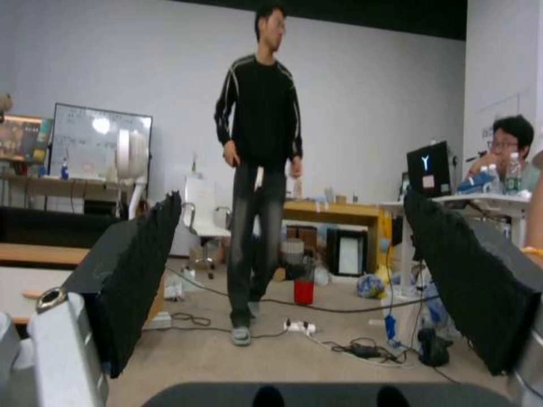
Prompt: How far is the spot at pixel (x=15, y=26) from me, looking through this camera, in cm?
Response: Looks like 402.3 cm.

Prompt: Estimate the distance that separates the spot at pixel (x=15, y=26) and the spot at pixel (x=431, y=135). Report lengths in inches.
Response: It's about 253.9 in.

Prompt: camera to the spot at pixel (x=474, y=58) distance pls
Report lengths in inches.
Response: Maybe 134.3 in.

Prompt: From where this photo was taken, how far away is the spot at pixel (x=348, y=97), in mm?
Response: 4405 mm or so.

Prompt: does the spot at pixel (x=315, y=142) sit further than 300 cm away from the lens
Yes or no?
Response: yes

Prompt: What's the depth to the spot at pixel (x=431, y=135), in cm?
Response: It's roughly 447.7 cm from the lens.

